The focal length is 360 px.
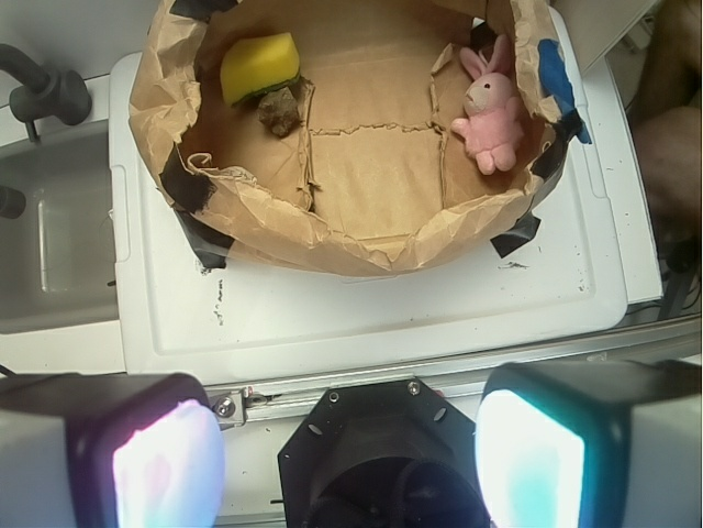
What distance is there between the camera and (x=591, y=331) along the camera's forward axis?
277 mm

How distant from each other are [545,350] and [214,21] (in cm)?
35.3

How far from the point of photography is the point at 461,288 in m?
0.283

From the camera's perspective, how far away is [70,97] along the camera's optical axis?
311mm

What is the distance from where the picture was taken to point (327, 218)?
11.44 inches

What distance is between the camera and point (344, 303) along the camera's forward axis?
0.931 ft

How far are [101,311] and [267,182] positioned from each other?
18.5cm

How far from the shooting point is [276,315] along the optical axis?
0.935 ft

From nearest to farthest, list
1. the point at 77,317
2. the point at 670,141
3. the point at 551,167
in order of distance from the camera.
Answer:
the point at 551,167
the point at 77,317
the point at 670,141

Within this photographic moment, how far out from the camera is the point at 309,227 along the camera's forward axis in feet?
0.586

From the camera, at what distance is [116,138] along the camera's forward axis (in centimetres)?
31.1

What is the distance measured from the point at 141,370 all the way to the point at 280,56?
265 millimetres

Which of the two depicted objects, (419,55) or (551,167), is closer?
(551,167)

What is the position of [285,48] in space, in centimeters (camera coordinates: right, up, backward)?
(-3.6, 16.2, -26.0)

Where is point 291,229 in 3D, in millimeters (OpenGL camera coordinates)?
(-21, 20, -178)

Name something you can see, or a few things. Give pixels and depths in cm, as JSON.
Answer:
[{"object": "bunny", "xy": [491, 120], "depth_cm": 26.5}, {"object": "sink", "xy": [55, 235], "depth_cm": 32.4}, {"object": "white tray", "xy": [363, 303], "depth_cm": 28.3}]

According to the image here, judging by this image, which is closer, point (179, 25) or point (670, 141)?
point (179, 25)

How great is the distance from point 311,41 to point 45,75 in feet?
0.784
